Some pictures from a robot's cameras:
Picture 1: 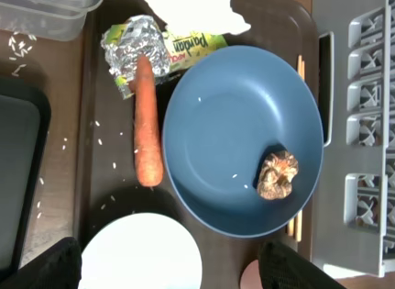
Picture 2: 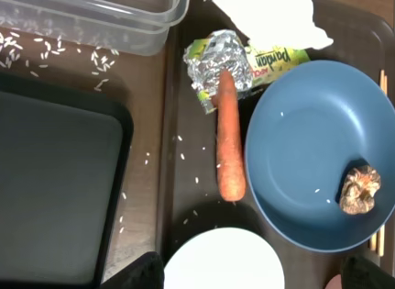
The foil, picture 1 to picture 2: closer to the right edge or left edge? Right edge
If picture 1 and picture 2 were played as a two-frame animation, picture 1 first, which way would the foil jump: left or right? Right
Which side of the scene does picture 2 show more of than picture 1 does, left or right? Left
